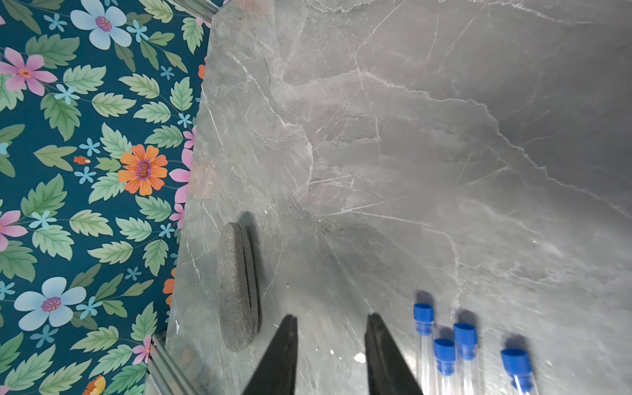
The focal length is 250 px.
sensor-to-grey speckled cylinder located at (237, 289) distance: 13.8 inches
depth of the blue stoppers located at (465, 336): 7.4 inches
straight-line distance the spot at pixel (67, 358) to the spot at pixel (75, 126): 16.8 inches
